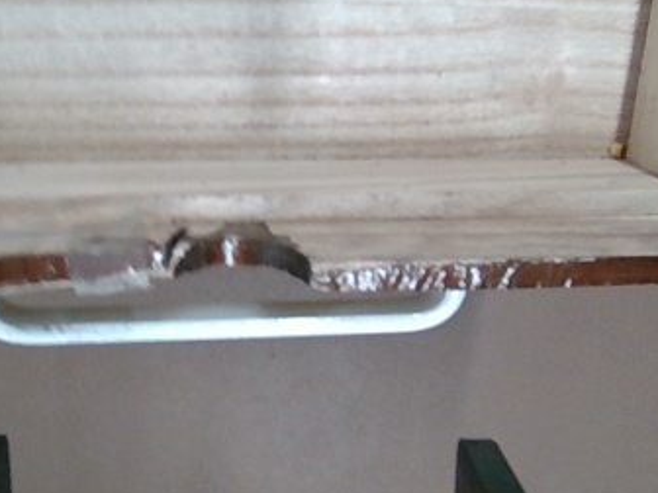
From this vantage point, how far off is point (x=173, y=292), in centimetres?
25.6 centimetres
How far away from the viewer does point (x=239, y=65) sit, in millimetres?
251 millimetres
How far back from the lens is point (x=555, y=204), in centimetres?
24.9 centimetres
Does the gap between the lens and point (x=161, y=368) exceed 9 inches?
yes
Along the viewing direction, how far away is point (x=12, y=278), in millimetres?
193 millimetres
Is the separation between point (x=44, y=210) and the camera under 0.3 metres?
yes
